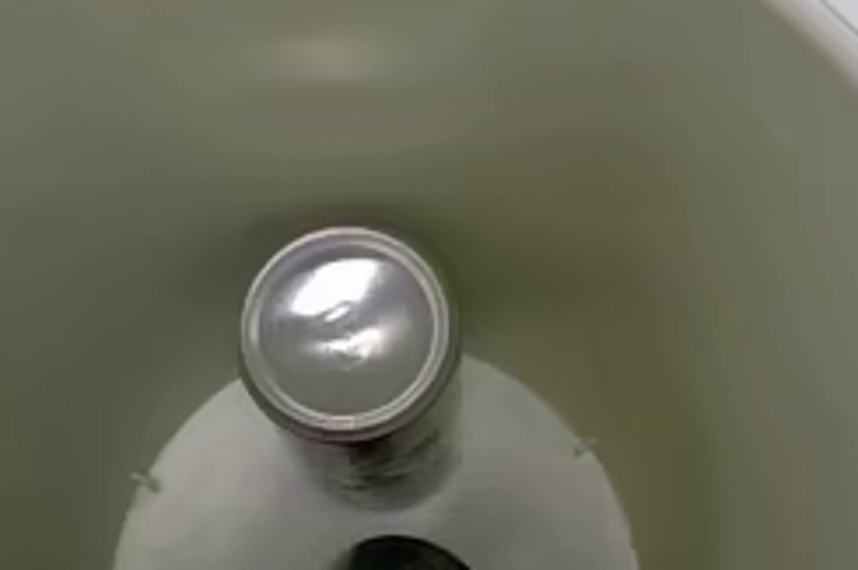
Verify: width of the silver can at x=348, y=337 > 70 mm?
no
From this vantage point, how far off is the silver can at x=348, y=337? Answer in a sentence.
The silver can at x=348, y=337 is at a depth of 312 mm.
